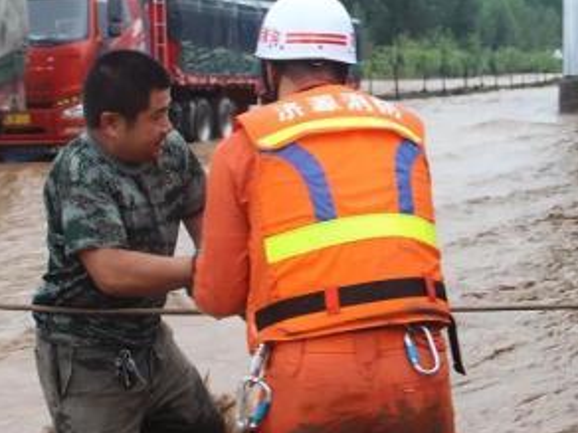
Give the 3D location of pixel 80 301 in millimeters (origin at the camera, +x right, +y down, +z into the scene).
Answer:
(-660, 270, 3875)

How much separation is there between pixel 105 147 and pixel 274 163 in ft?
3.43

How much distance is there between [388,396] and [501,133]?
2145 centimetres

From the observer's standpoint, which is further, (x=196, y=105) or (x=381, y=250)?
(x=196, y=105)

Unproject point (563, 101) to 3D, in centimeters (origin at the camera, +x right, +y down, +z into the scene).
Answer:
(709, -298, 3044)

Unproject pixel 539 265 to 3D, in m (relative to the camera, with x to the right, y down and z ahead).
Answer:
(1.91, 0.38, 9.00)

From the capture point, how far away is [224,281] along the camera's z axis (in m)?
3.01

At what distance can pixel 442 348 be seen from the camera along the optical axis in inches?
116

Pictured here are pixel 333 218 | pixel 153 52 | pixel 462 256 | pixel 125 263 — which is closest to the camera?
pixel 333 218

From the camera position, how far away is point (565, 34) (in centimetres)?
3073

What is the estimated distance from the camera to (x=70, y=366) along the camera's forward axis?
12.7ft

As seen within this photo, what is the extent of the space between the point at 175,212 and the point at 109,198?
1.10 ft

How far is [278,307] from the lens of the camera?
288cm

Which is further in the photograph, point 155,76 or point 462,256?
point 462,256

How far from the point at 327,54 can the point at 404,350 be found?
825mm

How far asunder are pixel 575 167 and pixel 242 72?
36.0ft

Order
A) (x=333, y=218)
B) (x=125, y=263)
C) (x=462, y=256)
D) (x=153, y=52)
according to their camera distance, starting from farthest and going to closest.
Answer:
(x=153, y=52) > (x=462, y=256) > (x=125, y=263) > (x=333, y=218)

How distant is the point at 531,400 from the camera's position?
18.7ft

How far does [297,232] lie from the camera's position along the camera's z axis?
2.86 meters

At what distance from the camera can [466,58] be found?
59.4 meters

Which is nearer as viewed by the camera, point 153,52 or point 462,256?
point 462,256

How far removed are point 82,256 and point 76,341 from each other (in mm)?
377

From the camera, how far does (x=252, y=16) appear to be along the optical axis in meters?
26.7
